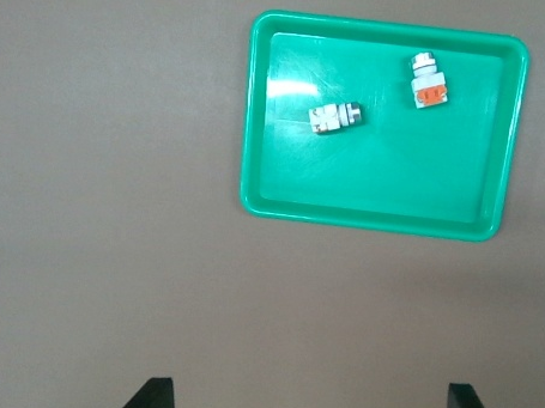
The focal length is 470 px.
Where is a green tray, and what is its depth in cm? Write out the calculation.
Pixel: (425, 172)
Edge pixels: (247, 109), (514, 141)
Size in the image = √((514 - 247)² + (141 - 109)²) = 269 px
Physical size ≈ 33.6 cm
Depth = focal length · physical size / size in the image = 470 · 33.6 / 269 = 58.7 cm
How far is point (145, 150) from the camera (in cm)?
61.6
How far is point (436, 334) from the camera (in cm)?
65.6
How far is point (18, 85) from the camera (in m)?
0.604
